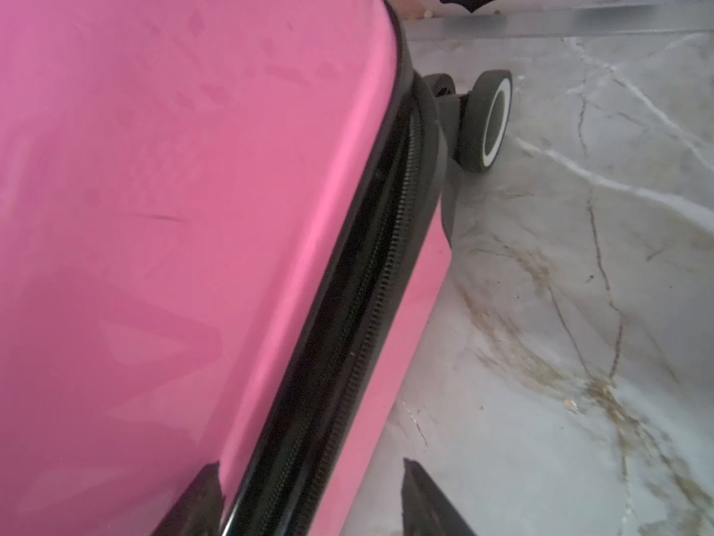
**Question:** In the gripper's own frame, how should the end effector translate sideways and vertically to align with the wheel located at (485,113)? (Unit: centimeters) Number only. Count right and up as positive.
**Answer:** (9.6, 8.9)

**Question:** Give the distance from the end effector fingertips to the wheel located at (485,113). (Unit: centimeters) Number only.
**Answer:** 19.4

